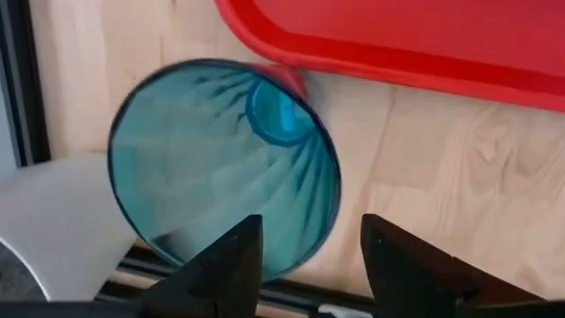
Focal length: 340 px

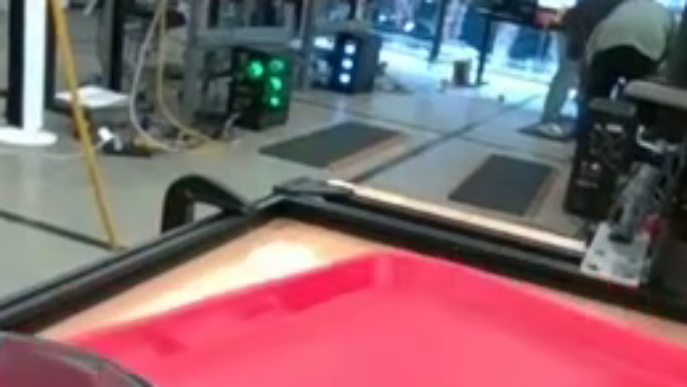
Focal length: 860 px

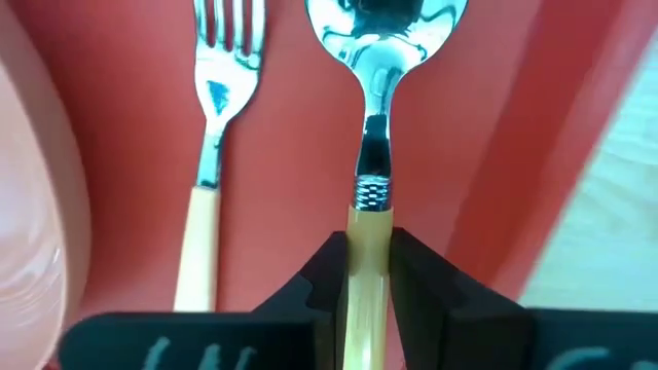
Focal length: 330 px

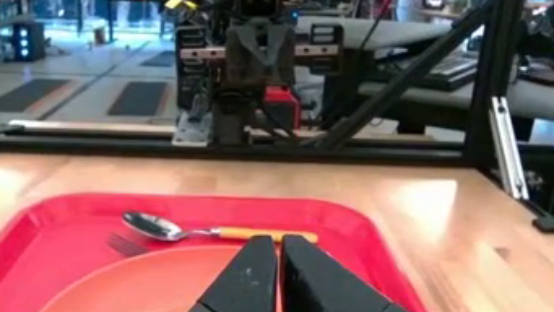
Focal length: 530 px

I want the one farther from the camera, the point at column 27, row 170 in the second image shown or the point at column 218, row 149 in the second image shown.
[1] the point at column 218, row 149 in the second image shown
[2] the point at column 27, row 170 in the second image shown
1
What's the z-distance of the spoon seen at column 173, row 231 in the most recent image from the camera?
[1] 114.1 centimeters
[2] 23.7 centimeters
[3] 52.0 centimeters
3
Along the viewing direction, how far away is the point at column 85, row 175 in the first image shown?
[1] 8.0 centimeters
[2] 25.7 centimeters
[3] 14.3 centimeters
2
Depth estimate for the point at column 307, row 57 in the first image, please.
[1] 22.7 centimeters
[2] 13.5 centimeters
1
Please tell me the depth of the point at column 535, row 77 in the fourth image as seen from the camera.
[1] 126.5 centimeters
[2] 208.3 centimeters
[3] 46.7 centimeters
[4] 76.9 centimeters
1
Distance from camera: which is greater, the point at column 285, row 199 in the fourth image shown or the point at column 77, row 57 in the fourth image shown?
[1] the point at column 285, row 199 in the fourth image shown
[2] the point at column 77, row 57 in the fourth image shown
2
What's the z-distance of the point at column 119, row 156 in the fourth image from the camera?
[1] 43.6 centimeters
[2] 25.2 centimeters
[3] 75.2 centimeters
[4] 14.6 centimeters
3
